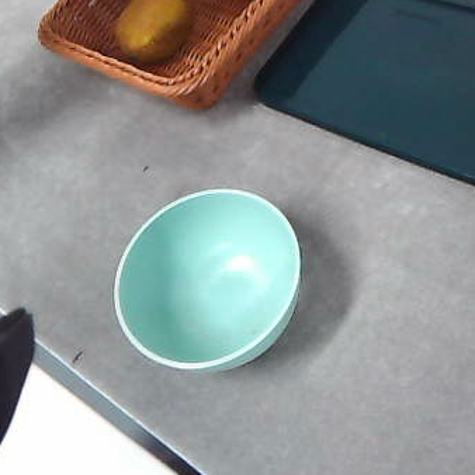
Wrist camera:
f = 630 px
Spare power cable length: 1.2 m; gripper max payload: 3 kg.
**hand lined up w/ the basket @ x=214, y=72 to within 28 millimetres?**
No

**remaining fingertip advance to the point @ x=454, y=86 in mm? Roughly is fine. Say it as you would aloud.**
Three hundred seventy-four millimetres

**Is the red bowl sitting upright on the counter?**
It's upright, but the bowl is mint green, not red.

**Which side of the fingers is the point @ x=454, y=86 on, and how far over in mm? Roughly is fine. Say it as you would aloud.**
Right by one hundred forty-five millimetres

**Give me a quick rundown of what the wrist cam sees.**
A mint green bowl sits on a grey surface near the middle of the view. Behind it are a brown wicker basket holding a yellowish-brown rounded item and part of a dark blue-green tray-like object. A dark shape pokes in at the left edge.

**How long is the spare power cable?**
1.2 m

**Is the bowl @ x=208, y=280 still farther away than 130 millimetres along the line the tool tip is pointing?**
Yes

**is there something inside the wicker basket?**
Yes, one yellowish-brown item.

